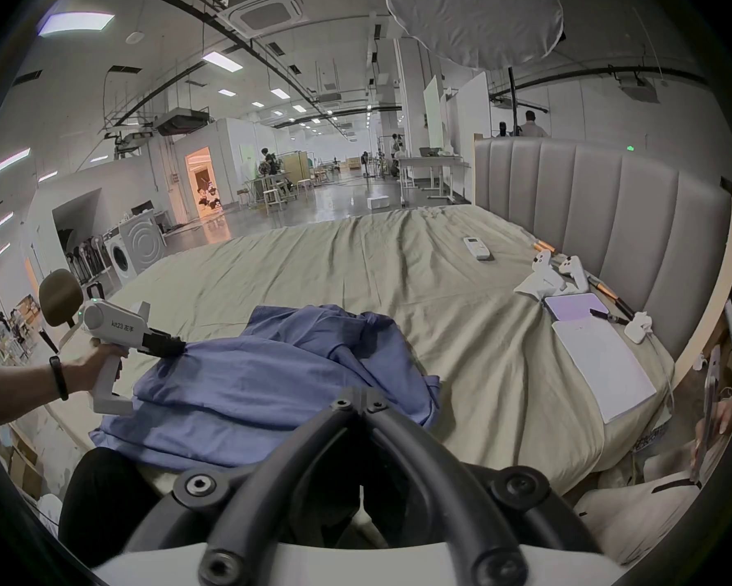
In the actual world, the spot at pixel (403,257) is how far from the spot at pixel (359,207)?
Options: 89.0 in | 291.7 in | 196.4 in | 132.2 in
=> 132.2 in
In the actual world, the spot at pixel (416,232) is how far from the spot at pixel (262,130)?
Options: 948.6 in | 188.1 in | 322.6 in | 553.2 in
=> 322.6 in
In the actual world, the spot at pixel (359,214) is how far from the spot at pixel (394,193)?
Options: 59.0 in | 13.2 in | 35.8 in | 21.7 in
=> 59.0 in
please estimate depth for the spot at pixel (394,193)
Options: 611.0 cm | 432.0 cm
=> 432.0 cm
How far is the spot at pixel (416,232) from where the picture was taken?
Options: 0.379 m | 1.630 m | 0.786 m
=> 0.786 m
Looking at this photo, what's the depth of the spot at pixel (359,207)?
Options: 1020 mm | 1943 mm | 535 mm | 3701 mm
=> 3701 mm
